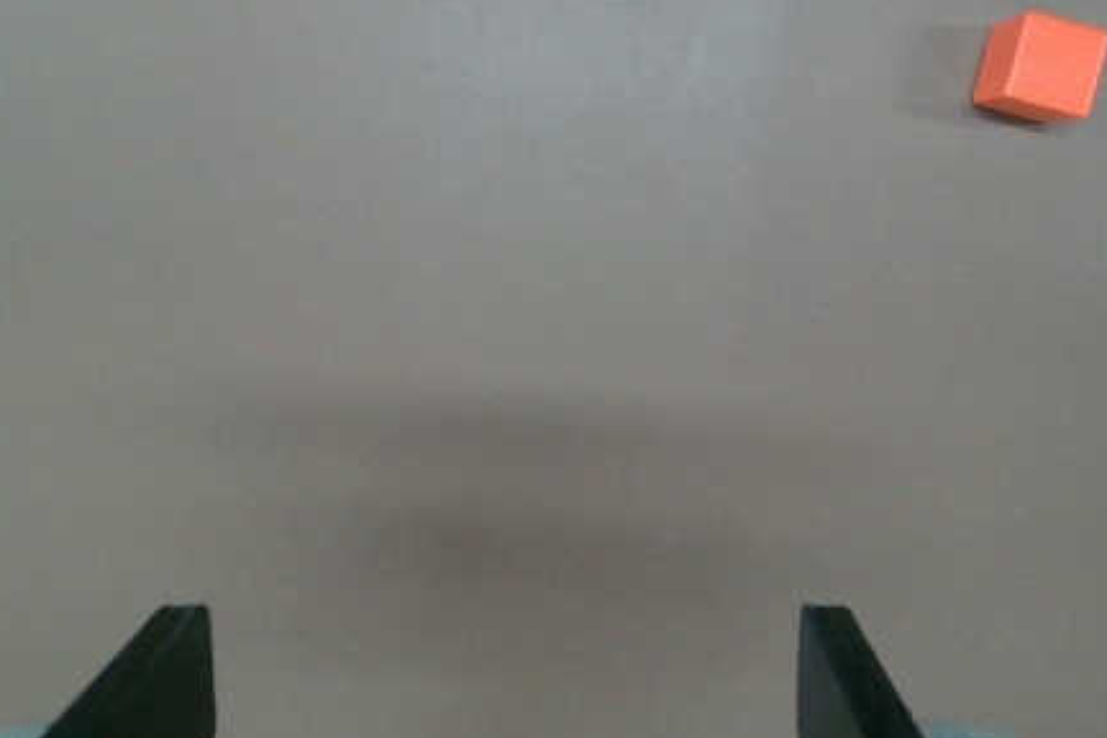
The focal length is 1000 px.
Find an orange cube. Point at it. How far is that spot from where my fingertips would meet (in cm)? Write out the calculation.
Where the fingertips would meet: pixel (509, 627), depth ≈ 16.4 cm
Orange cube: pixel (1044, 60), depth ≈ 54.9 cm
Ahead = object depth − fingertip depth = 54.9 − 16.4 = 38.5 cm
Right of the fingertips ≈ 27.3 cm
Down from the fingertips ≈ -16.9 cm
Straight-line distance = √(ahead² + right² + down²) = √(38.5² + 27.3² + (-16.9)²) = 50.1 cm
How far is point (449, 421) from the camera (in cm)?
61.1
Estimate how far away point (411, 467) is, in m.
0.613
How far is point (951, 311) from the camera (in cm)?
60.5
